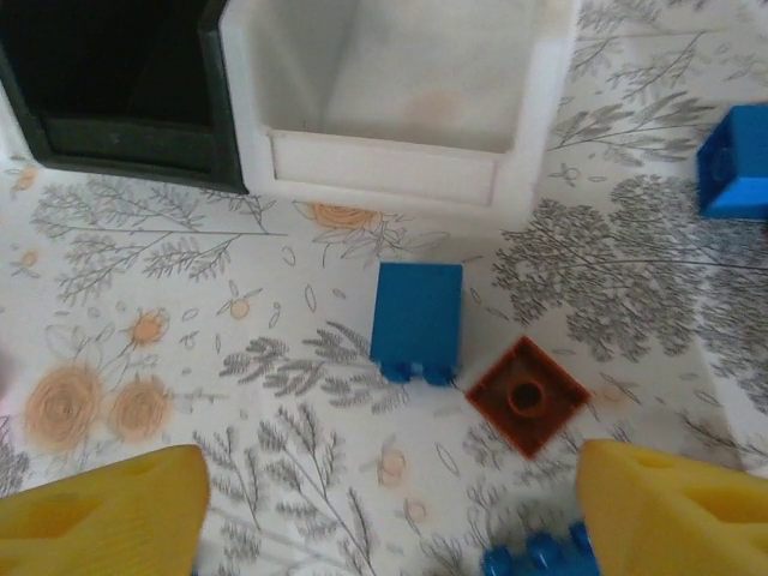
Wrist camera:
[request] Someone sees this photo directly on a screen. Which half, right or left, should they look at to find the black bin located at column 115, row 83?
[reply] Left.
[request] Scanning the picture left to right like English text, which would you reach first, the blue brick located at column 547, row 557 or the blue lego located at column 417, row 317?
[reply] The blue lego.
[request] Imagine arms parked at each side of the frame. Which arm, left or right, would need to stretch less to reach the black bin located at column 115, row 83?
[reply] Left.
